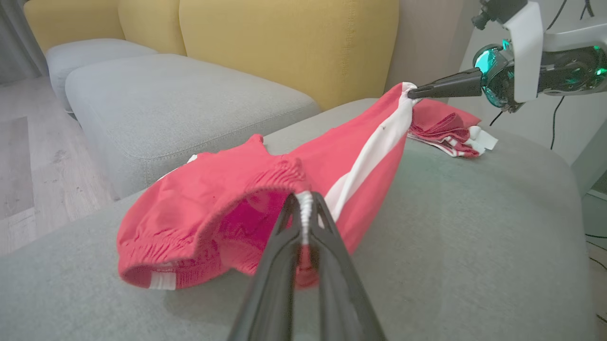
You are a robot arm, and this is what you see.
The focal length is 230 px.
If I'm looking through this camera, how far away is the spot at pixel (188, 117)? 532 mm, roughly.
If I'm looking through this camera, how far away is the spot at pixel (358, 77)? 743 mm, roughly.
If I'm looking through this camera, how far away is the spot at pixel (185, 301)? 180 mm, roughly.
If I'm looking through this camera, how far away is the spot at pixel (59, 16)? 1648 mm, roughly.
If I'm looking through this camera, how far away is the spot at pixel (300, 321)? 171 mm, roughly.
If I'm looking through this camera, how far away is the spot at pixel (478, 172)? 343 mm, roughly.
